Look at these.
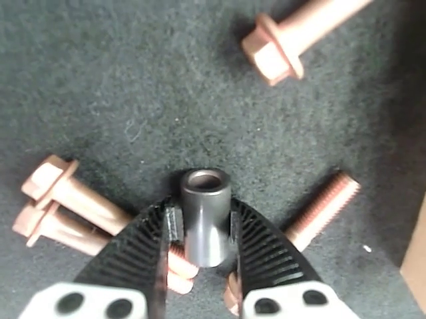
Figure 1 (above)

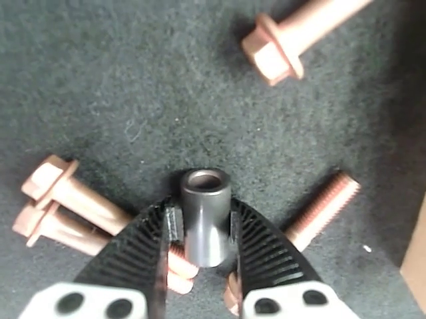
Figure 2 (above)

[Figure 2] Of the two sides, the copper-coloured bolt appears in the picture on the right.
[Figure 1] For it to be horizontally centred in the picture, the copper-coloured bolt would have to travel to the left.
